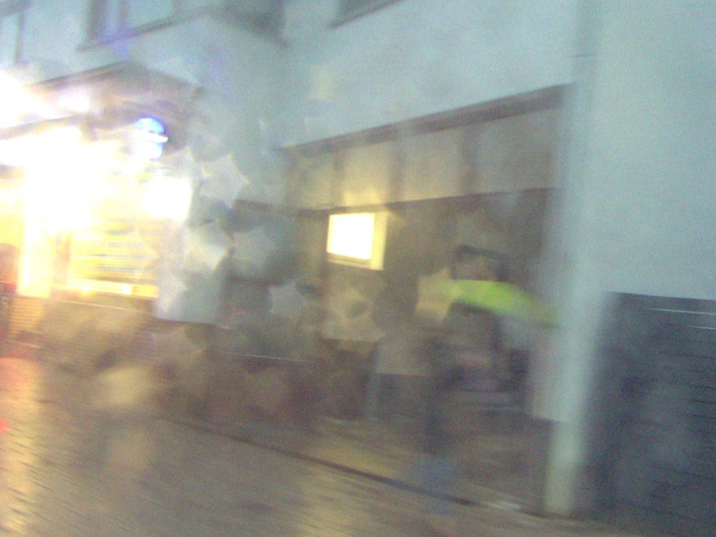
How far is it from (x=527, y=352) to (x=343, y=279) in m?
4.25

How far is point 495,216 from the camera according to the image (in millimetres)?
12165

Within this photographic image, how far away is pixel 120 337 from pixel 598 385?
663cm

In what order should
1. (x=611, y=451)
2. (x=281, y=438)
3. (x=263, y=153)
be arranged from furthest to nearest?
(x=263, y=153) → (x=281, y=438) → (x=611, y=451)

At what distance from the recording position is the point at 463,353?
15.2 ft

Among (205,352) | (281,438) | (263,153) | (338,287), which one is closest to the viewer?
(281,438)

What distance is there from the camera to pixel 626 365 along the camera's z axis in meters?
5.37

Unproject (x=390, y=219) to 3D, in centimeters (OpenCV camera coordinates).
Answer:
(52, -71, 1082)

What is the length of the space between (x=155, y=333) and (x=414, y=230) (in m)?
4.24

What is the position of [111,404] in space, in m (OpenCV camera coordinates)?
(-3.12, 1.68, 9.19)

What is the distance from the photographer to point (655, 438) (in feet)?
17.0

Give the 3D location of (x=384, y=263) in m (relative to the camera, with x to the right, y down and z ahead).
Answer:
(0.44, -0.06, 10.85)

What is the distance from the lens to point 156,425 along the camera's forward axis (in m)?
8.04

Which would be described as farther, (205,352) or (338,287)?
(338,287)

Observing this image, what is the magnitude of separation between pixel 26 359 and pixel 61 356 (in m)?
0.69

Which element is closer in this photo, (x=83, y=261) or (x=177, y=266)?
(x=177, y=266)

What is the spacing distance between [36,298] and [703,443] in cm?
1092

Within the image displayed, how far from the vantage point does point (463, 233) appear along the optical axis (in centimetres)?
1175

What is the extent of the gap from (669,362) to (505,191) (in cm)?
217

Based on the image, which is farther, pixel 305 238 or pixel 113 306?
pixel 113 306

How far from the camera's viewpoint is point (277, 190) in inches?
385

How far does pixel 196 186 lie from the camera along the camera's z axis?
9.10 metres

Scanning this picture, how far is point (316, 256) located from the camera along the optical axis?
28.4 ft
